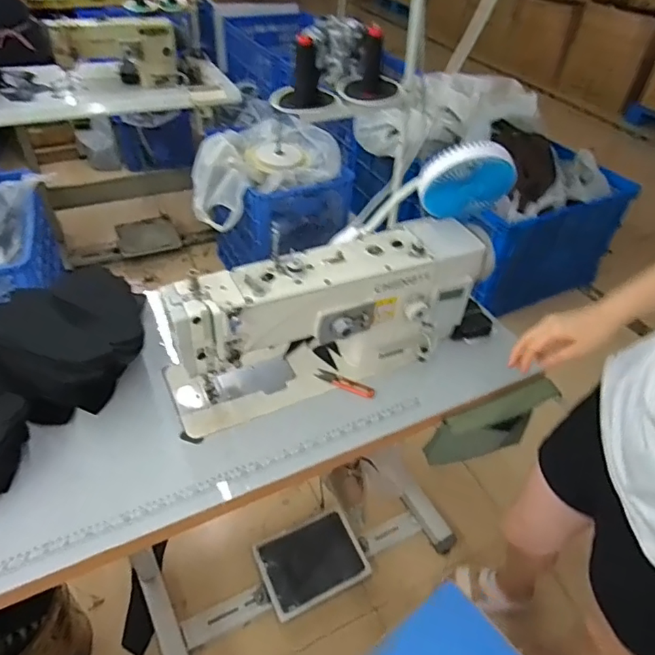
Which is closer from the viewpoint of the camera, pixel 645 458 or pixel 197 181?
pixel 645 458

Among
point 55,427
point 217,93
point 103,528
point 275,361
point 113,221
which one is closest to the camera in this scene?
point 103,528

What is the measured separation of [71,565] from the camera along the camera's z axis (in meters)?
0.703

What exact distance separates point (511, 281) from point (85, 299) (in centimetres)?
179.4

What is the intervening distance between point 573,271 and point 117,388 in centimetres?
202.8

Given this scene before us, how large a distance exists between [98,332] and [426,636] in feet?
2.539

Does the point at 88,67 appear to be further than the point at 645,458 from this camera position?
Yes

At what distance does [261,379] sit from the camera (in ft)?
3.120

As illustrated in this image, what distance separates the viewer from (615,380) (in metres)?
0.743

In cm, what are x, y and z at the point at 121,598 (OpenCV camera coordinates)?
(-52.6, 69.1, 131.3)

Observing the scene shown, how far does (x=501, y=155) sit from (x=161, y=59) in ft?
5.360

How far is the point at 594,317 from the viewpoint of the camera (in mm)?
727

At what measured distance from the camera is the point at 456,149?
34.14 inches

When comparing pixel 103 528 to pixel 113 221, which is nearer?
pixel 103 528

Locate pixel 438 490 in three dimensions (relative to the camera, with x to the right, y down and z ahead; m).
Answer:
(0.320, 0.470, 1.481)

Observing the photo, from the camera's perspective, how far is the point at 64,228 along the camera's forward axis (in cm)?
236.2

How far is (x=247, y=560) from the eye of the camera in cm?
144.8

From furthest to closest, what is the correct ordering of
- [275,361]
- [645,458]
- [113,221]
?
1. [113,221]
2. [275,361]
3. [645,458]

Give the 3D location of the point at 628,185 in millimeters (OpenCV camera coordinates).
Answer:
(1228, -579, 2103)

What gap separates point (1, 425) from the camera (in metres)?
0.751

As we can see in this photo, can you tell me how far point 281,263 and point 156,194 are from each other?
195.9cm

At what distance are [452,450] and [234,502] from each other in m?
0.418

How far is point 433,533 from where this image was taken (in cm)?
147.0
